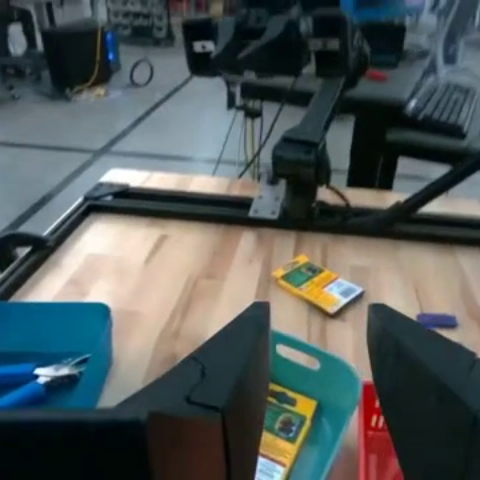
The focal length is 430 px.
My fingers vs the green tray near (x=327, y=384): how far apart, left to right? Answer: right: 0.034 metres
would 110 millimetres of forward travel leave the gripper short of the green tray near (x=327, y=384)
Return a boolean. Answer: true
